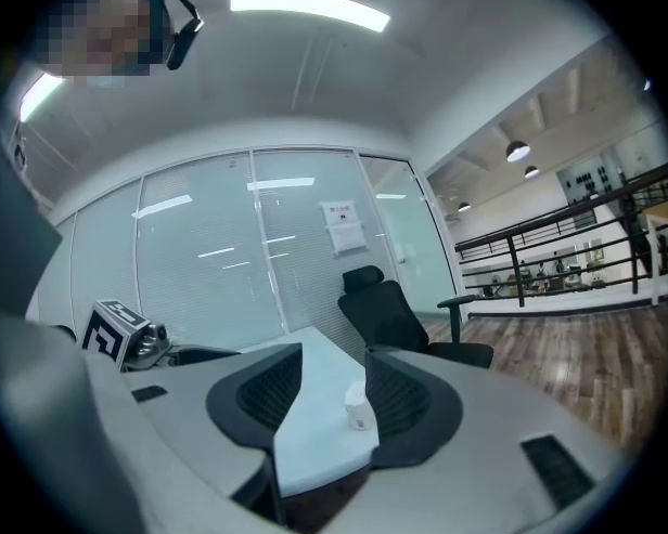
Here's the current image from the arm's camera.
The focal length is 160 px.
**Question:** I'd like to know the distance between the spot at pixel (325, 124) and the container at pixel (359, 407). (Unit: feet)
**Answer:** ~7.9ft

**Question:** I'd like the distance from the camera to the container at pixel (359, 407). (Unit: feet)
**Answer:** ~0.8ft

**Question:** What is the direct line distance between the spot at pixel (395, 264) and the spot at pixel (405, 313)? (Unit: feet)
**Answer:** ~1.8ft

**Question:** Verify: the spot at pixel (395, 264) has smaller depth from the camera than the spot at pixel (405, 313).
**Answer:** no

**Question:** The spot at pixel (278, 169) closer than 3ft to the lens?
**Answer:** no

